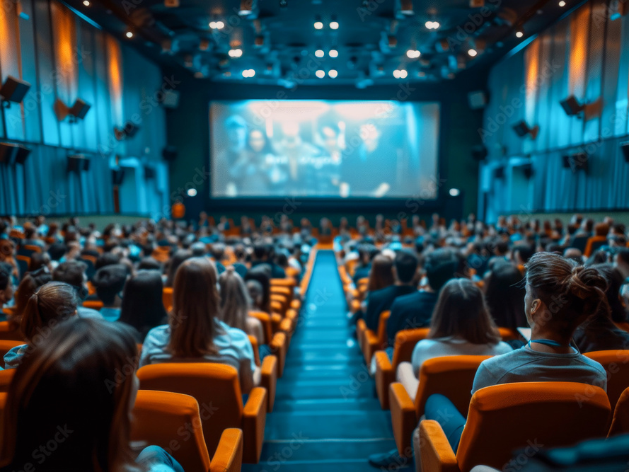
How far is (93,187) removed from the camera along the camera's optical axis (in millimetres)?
11827

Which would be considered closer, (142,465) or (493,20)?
(142,465)

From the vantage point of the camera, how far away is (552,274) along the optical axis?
143 cm

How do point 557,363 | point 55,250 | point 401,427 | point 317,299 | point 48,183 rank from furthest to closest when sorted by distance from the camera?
point 48,183 → point 317,299 → point 55,250 → point 401,427 → point 557,363

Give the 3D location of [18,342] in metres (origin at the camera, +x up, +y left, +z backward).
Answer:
(-0.52, 1.44, -2.14)

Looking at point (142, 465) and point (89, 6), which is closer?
point (142, 465)

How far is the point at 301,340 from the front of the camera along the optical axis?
4.78 meters

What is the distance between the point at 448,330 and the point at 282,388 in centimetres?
179

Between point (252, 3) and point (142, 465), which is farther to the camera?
point (252, 3)

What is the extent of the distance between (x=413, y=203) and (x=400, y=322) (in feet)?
47.1

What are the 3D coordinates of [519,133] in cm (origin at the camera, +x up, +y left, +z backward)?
(302, -605, -1258)

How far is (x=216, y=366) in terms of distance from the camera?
1740 mm

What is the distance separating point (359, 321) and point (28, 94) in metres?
9.29

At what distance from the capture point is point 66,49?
10.5m

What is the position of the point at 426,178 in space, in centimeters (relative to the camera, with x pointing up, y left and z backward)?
(223, -438, -1671)

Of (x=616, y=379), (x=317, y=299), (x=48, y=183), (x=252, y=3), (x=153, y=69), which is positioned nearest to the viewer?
(x=616, y=379)

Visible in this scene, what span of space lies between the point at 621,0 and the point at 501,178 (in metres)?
6.97

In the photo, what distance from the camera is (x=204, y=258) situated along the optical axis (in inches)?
85.1

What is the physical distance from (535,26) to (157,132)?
41.2 ft

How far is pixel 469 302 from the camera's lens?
207 cm

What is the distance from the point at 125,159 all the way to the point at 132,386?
13779 mm

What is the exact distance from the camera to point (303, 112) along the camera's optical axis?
52.8 ft

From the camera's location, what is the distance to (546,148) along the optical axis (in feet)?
38.9
